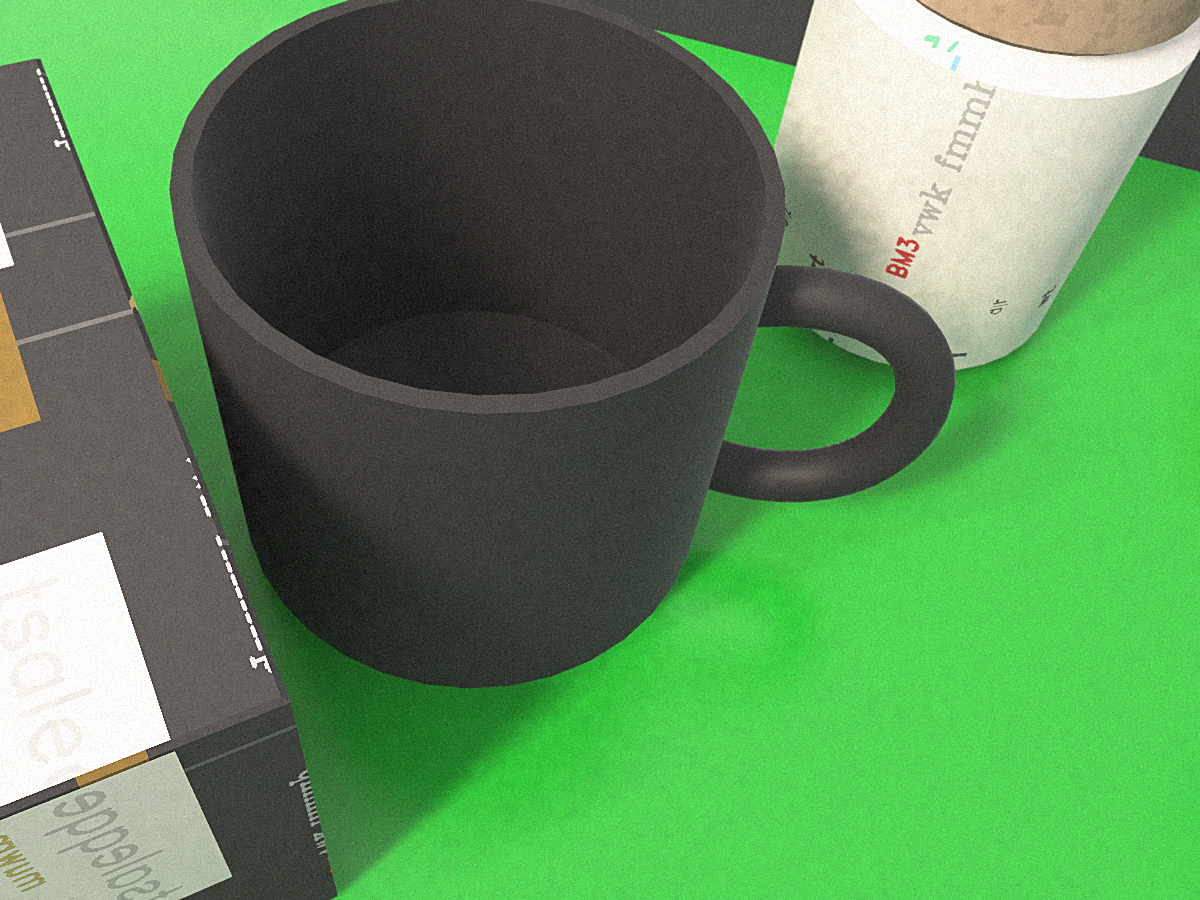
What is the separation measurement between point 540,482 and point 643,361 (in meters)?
0.09

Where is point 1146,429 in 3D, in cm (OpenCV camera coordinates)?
(12.3, -0.5, 28.5)

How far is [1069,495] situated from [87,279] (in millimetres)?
200

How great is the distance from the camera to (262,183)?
0.712 ft

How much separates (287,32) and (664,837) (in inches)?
5.88

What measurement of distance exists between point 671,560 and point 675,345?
1.81 inches

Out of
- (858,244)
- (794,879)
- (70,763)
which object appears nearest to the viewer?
(70,763)

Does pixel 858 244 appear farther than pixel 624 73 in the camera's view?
Yes

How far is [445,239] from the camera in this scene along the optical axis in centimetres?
26.1

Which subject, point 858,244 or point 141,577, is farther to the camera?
point 858,244

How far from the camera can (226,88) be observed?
0.20m

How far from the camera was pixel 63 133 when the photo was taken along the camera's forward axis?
7.62 inches

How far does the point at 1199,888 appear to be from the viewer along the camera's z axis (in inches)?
8.84

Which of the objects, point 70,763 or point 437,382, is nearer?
point 70,763

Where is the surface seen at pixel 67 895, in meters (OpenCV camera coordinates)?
(-0.067, 0.056, 0.159)

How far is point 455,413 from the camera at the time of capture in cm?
16.4

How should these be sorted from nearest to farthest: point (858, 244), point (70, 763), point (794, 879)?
1. point (70, 763)
2. point (794, 879)
3. point (858, 244)

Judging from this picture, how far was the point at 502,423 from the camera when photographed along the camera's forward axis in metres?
0.17

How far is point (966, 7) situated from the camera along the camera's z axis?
0.703 ft

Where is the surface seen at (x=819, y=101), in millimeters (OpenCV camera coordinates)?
(43, -69, 250)

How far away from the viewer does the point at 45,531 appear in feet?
0.51

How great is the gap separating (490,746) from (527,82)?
12.0 centimetres

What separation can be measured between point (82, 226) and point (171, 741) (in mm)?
82
